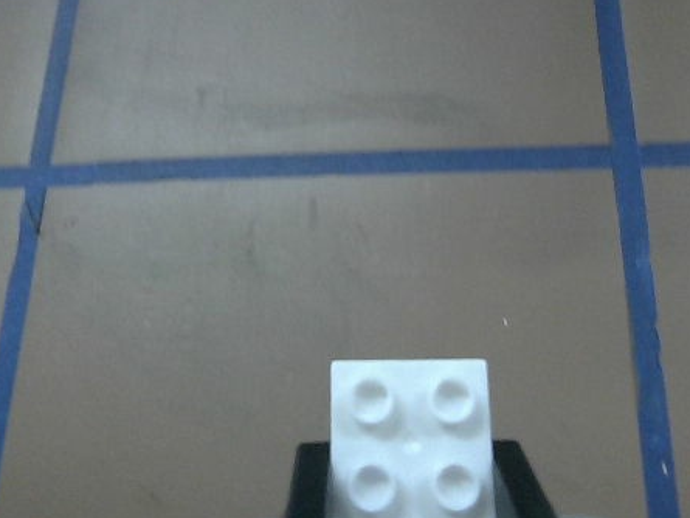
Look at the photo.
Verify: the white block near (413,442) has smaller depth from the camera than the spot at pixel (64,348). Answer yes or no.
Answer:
yes
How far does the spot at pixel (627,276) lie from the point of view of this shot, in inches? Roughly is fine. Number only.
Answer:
10
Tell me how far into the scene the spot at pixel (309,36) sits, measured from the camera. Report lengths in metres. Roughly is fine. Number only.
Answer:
0.30
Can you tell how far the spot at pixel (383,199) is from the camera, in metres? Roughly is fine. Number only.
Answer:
0.28
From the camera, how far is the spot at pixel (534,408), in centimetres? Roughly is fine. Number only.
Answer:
25
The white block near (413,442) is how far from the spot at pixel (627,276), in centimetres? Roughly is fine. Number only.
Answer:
14
